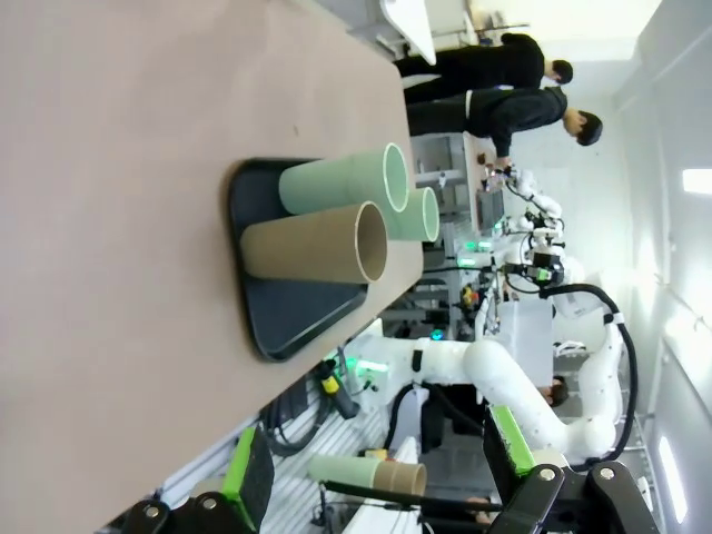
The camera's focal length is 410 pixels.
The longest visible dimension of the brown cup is 0.166 m.
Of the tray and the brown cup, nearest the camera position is the brown cup.
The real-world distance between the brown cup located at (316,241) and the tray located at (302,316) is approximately 0.203 m.
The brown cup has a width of 0.072 m.
